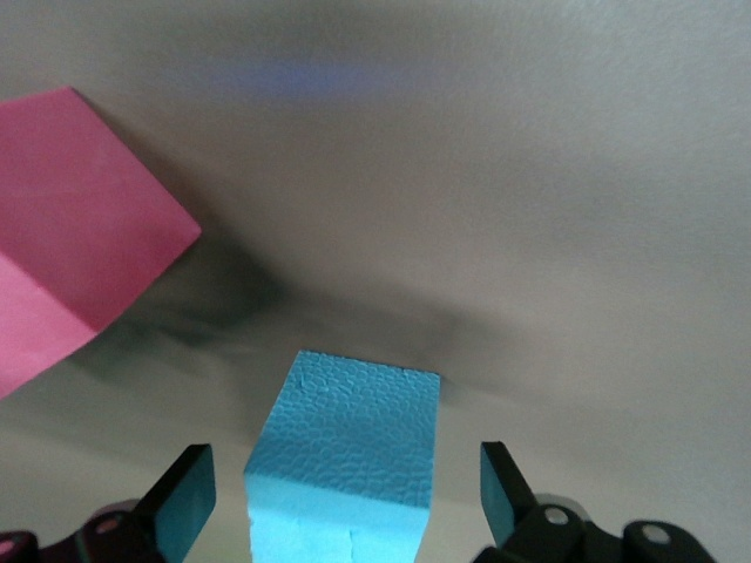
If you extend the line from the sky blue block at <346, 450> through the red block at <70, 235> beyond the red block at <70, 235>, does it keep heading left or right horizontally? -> left
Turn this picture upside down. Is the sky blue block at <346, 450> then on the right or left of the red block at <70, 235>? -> left
